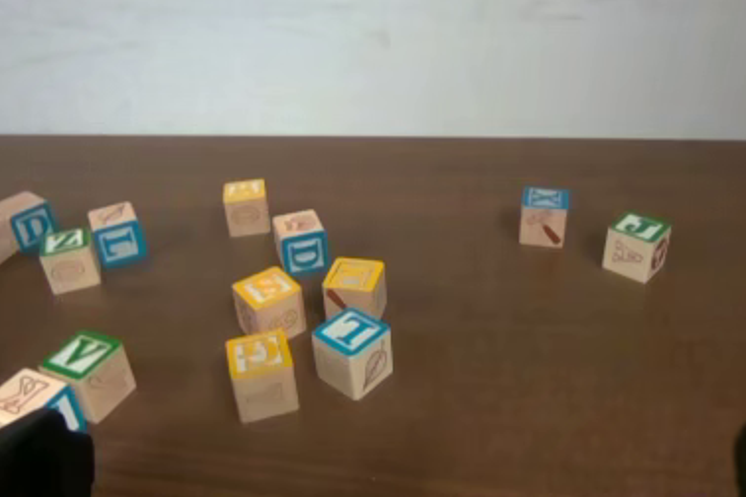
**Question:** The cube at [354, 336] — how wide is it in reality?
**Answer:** 4 cm

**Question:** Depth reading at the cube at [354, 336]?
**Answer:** 33 cm

